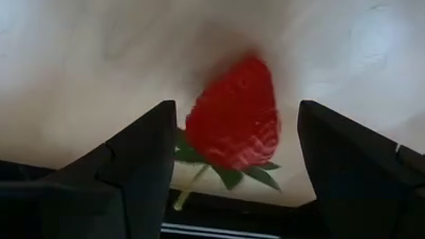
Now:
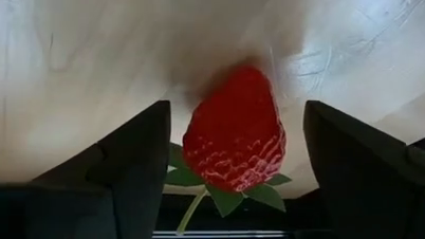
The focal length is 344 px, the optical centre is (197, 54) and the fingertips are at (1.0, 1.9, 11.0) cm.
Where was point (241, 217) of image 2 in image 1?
[237, 218]
